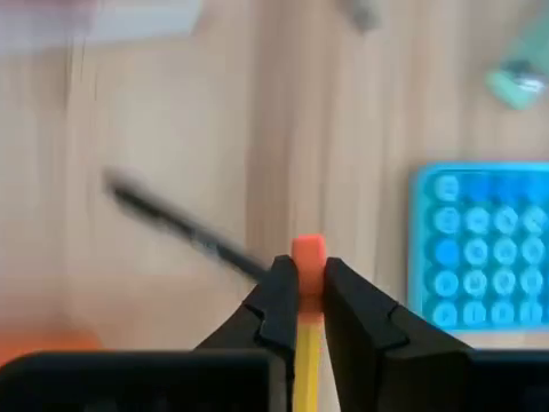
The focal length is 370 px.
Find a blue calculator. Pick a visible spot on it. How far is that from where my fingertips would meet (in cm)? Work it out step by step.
Where the fingertips would meet: pixel (312, 272), depth: about 10.9 cm
Blue calculator: pixel (527, 229), depth: about 23.3 cm
Forward = object depth - fingertip depth = 23.3 - 10.9 = 12.4 cm
Right of the fingertips: about 14.9 cm
Down from the fingertips: about -0.6 cm
Straight-line distance = sqrt(forward^2 + right^2 + down^2) = sqrt(12.4^2 + 14.9^2 + (-0.6)^2) = 19.4 cm
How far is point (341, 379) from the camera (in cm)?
8.4
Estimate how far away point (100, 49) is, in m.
0.224
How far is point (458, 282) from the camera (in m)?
0.230
